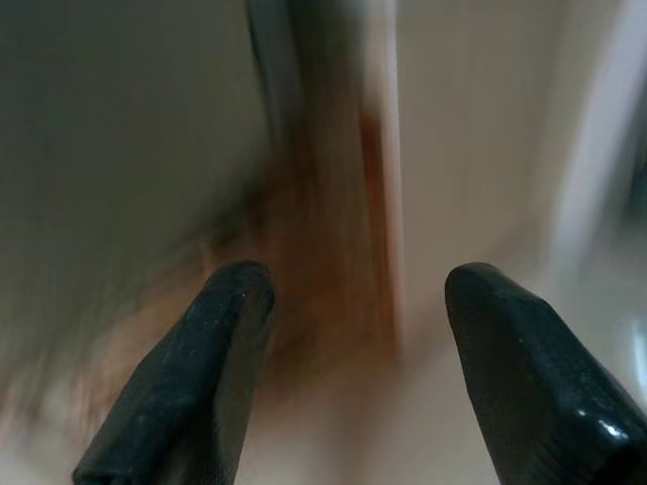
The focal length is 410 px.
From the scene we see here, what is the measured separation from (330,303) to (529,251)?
0.449 m

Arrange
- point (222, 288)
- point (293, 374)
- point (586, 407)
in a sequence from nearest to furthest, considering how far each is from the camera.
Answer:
point (586, 407), point (222, 288), point (293, 374)

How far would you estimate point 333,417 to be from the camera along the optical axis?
83.1cm

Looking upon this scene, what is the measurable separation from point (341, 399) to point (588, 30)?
2.889ft

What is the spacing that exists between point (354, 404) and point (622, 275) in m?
0.675

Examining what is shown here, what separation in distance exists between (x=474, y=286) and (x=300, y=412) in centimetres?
79.6

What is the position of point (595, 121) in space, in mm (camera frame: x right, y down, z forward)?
(553, -247, 842)

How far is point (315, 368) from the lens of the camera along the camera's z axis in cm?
79.7

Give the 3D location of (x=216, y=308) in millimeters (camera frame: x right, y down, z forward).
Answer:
(-19, 11, 69)

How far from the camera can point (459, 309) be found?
9.5 cm

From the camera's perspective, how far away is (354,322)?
0.796 metres

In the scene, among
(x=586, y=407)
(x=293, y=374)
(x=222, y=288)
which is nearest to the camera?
(x=586, y=407)

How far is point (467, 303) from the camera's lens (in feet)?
0.294

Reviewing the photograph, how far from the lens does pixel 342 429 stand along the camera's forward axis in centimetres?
82.5

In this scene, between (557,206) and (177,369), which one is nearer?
(177,369)

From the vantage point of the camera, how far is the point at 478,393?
0.273ft

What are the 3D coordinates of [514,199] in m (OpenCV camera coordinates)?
(0.363, -0.082, 0.797)

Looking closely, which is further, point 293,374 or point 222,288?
point 293,374

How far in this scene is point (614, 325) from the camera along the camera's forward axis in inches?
33.93

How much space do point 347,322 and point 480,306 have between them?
72.3cm

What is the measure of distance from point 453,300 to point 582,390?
0.044 meters

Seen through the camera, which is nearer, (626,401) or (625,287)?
(626,401)

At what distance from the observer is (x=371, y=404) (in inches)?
33.28
